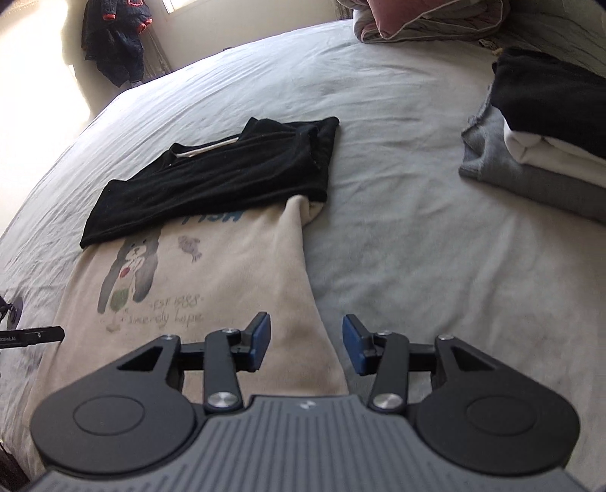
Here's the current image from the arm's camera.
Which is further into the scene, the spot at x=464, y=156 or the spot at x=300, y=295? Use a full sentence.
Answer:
Between the spot at x=300, y=295 and the spot at x=464, y=156, the one that lies farther from the camera is the spot at x=464, y=156.
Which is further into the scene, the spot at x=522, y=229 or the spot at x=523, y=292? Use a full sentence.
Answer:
Between the spot at x=523, y=292 and the spot at x=522, y=229, the one that lies farther from the camera is the spot at x=522, y=229.
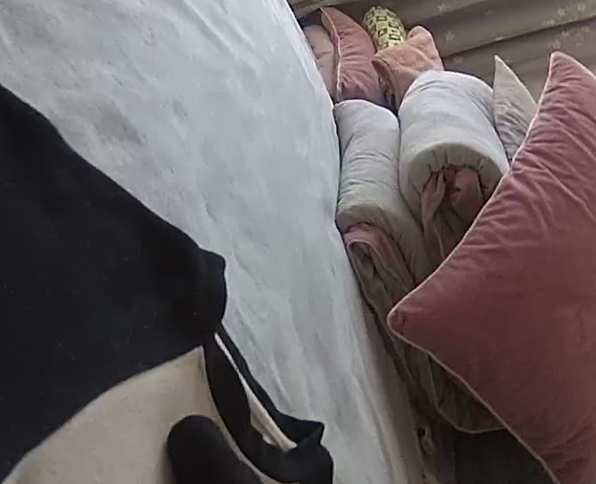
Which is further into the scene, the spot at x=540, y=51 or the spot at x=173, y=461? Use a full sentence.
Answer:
Between the spot at x=173, y=461 and the spot at x=540, y=51, the one that lies farther from the camera is the spot at x=540, y=51.
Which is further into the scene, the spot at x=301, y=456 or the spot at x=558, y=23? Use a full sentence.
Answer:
Between the spot at x=558, y=23 and the spot at x=301, y=456, the one that lies farther from the camera is the spot at x=558, y=23.
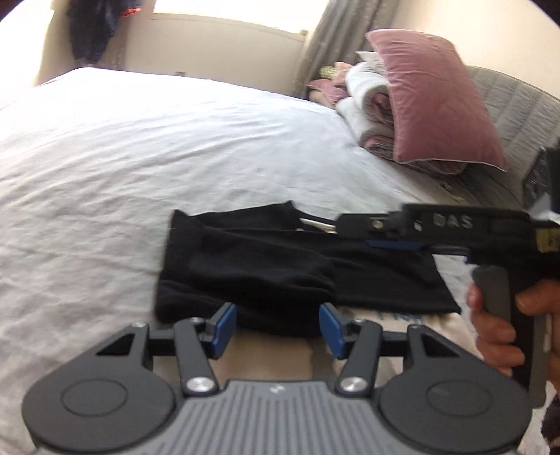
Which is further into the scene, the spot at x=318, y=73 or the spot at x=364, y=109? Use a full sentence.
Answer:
Between the spot at x=364, y=109 and the spot at x=318, y=73, the one that lies farther from the camera is the spot at x=318, y=73.
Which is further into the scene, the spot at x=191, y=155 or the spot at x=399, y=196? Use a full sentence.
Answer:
Between the spot at x=399, y=196 and the spot at x=191, y=155, the one that lies farther from the camera is the spot at x=399, y=196.
